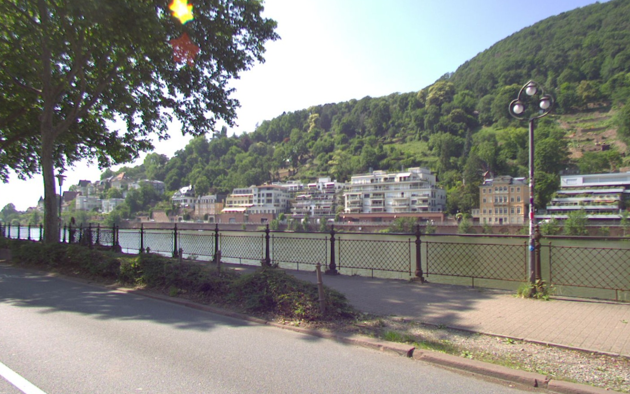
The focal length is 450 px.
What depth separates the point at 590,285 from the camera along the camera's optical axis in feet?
26.5

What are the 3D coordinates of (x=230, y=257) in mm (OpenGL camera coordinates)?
(-2787, -1924, -14469)

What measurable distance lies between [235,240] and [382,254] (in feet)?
17.9

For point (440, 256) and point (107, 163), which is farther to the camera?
point (107, 163)

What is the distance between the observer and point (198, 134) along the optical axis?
23504 millimetres

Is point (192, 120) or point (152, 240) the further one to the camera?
point (192, 120)

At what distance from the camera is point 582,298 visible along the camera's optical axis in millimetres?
8132

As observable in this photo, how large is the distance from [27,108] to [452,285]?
28856mm

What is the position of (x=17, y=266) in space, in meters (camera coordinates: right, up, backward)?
(-10.25, -2.33, -14.98)

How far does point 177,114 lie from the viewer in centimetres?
2276

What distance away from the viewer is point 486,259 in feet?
30.5

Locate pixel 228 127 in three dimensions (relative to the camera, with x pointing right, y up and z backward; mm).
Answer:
(-4368, 3370, -22311)

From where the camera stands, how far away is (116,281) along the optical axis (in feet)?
34.9

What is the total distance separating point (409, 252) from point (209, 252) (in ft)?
25.0

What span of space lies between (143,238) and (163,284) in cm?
934

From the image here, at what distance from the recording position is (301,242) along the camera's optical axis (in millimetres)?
12594

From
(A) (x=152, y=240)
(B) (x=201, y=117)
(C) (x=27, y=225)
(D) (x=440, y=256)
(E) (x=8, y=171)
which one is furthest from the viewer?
(E) (x=8, y=171)

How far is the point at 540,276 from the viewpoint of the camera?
8.53 meters

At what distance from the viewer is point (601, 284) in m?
7.97

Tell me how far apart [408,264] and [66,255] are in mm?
9750

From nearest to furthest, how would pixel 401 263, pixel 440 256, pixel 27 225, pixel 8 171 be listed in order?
pixel 440 256 < pixel 401 263 < pixel 27 225 < pixel 8 171

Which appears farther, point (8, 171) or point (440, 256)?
point (8, 171)

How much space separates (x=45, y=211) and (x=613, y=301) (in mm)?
20534
